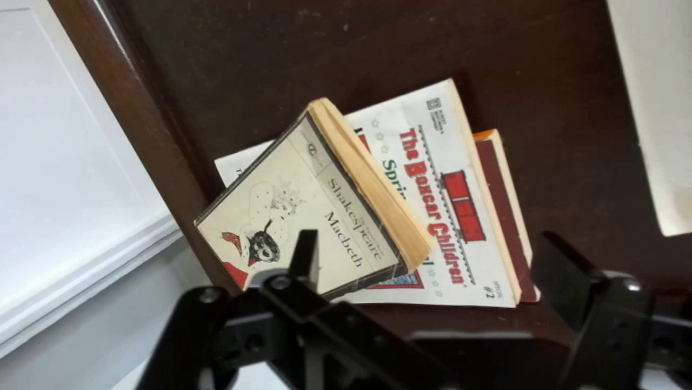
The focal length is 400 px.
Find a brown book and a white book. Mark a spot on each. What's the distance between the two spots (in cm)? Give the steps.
Brown book: at (499, 206), depth ≈ 21.1 cm
White book: at (432, 183), depth ≈ 21.5 cm
Offset in the image plane ≈ 3.7 cm
Depth offset = 21.5 - 21.1 = 0.4 cm
Distance = √(offset in the image plane² + depth offset²) = √(3.7² + 0.4²) = 3.7 cm
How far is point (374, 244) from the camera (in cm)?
24.1
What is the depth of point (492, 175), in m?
0.21
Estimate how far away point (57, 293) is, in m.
1.03
